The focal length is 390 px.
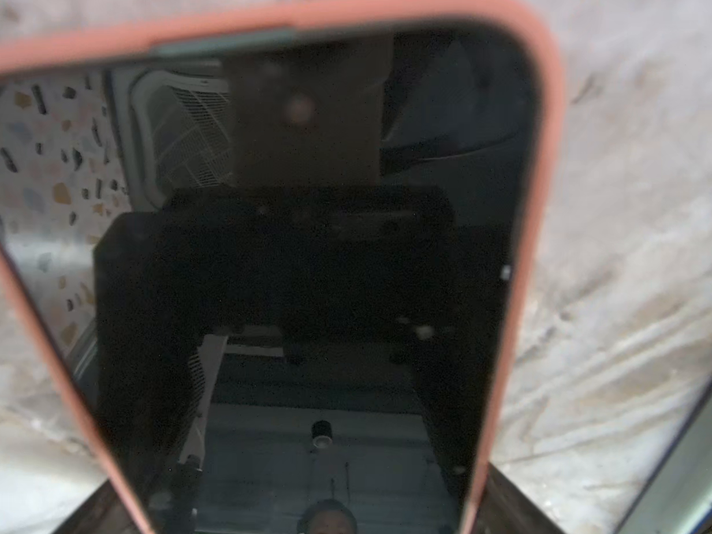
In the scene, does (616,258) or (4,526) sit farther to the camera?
(4,526)

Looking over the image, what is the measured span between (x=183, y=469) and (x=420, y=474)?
50mm

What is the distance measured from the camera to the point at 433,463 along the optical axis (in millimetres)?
85

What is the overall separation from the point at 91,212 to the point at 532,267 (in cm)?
7.4

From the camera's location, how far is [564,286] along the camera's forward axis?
7.5 centimetres

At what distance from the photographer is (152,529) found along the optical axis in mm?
84

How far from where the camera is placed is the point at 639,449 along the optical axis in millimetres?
102

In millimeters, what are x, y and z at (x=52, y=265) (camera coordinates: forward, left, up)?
(60, 52, 0)

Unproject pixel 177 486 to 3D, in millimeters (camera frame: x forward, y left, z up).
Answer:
(80, 39, -44)

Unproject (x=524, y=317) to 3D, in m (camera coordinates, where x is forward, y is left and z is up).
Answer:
(0.077, -0.030, -0.009)

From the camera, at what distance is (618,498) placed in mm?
111

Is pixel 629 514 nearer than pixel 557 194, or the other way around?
pixel 557 194

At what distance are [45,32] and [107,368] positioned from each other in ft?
0.173

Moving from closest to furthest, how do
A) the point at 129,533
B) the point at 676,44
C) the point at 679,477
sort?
1. the point at 676,44
2. the point at 129,533
3. the point at 679,477

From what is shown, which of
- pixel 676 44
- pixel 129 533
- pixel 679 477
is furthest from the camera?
pixel 679 477

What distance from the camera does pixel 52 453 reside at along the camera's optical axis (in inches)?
3.20

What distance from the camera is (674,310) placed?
80 millimetres

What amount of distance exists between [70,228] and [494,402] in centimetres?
8.5

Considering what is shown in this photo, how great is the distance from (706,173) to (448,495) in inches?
2.86

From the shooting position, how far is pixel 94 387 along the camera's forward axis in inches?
2.75

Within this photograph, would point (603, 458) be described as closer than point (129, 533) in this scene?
No

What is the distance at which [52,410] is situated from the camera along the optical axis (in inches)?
2.95
